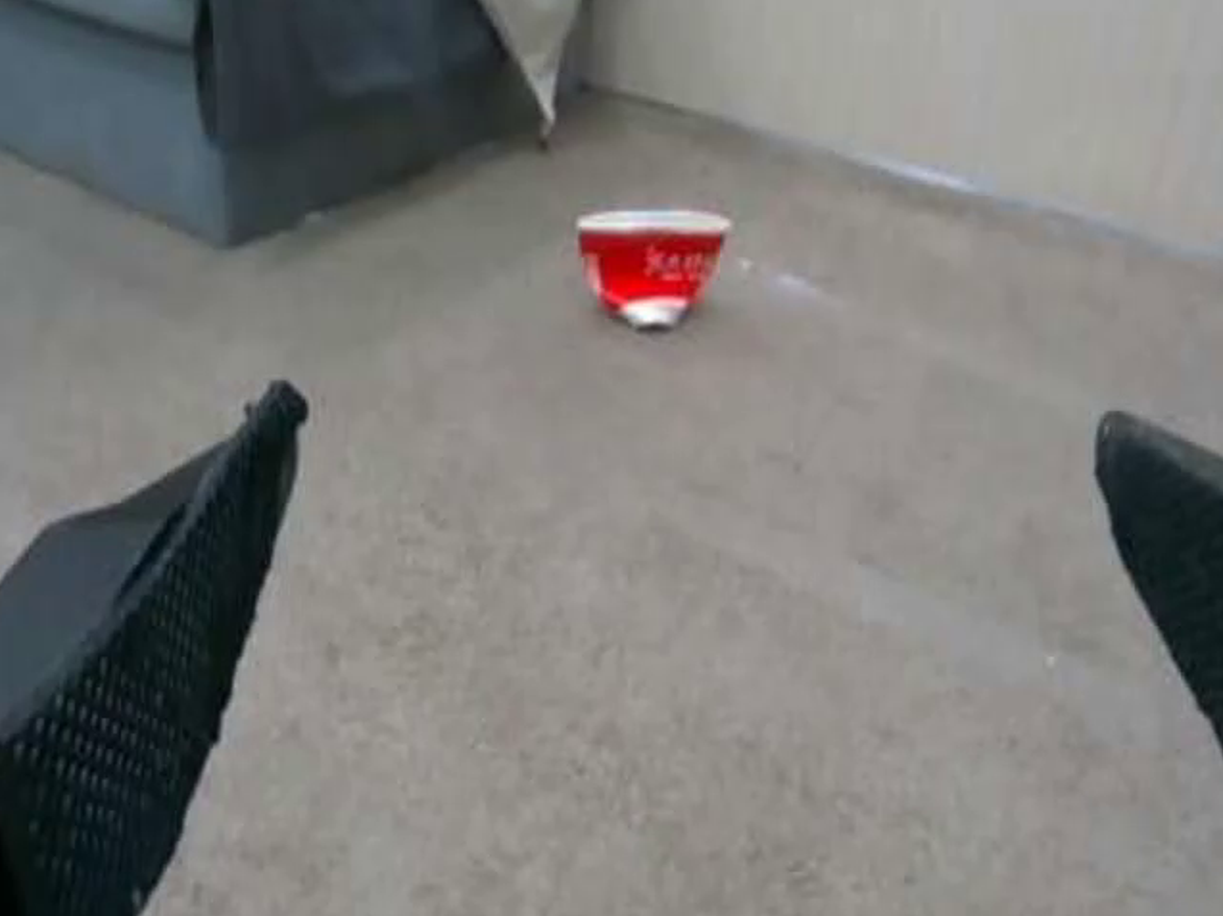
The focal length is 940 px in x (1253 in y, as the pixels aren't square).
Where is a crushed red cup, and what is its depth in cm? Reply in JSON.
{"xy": [649, 262], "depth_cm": 93.9}
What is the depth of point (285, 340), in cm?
89.6
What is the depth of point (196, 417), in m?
0.793
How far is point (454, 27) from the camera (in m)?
1.158
